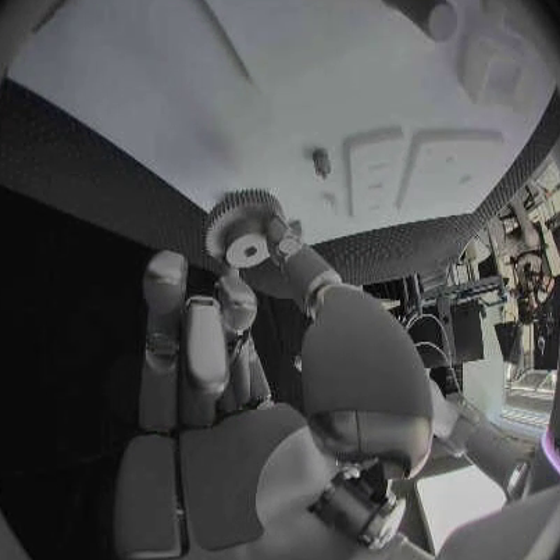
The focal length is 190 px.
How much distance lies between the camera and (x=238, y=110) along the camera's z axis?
0.357 feet

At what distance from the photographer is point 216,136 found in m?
0.124

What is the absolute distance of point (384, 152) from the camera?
0.135m

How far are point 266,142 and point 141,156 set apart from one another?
10.6cm

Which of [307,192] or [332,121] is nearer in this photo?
[332,121]

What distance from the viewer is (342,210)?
23.2cm

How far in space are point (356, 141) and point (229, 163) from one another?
108 mm

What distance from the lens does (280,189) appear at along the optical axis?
0.623ft

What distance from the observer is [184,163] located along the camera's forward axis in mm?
140

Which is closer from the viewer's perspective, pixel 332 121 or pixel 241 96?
pixel 241 96

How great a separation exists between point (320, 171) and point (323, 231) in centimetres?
13.8

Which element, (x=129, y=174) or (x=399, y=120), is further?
(x=129, y=174)

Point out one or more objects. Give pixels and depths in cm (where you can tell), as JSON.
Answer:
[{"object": "short peg", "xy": [318, 164], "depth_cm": 14.5}, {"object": "small toothed gear", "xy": [242, 231]}]

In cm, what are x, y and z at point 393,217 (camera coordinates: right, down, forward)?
(16.7, -7.6, 24.2)

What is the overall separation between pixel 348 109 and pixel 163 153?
14.5cm

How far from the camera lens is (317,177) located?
176 millimetres

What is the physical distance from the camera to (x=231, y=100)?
0.102m

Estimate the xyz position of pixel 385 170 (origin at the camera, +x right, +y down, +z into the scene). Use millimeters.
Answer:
(102, -87, 156)
